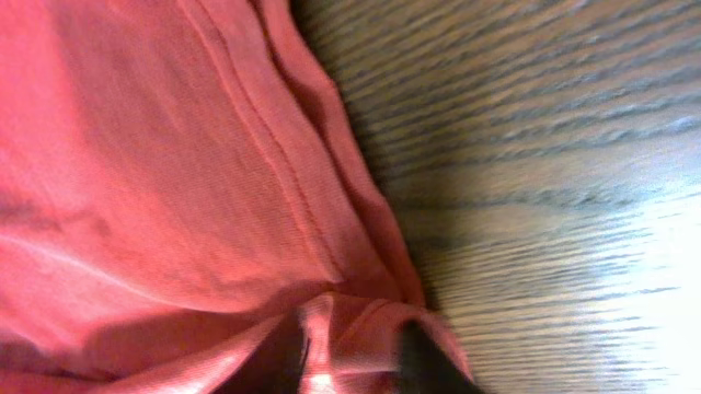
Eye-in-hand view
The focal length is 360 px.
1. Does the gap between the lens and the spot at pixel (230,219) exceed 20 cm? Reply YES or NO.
NO.
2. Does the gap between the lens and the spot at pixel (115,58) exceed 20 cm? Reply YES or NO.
NO.
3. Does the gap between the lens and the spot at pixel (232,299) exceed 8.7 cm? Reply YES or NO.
YES.
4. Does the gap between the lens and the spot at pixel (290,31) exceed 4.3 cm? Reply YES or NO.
YES.
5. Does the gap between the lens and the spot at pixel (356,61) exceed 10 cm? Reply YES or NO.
NO.
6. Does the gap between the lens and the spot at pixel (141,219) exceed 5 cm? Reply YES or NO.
YES.
